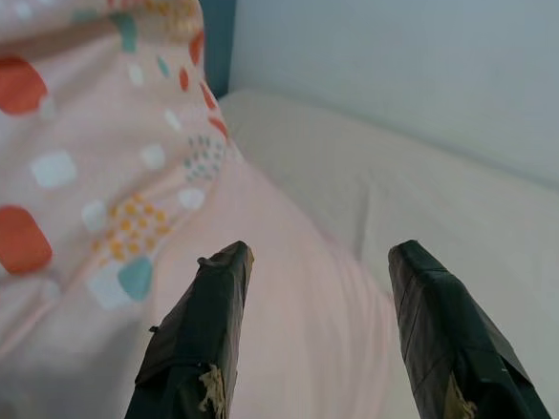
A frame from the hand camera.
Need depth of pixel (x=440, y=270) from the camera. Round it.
9 centimeters.
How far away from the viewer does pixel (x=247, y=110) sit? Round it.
83 centimeters.
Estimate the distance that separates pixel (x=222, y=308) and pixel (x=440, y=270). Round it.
5 centimeters.
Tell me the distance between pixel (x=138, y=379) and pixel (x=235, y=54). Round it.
88 centimeters.
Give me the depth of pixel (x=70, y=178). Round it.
20 centimeters.
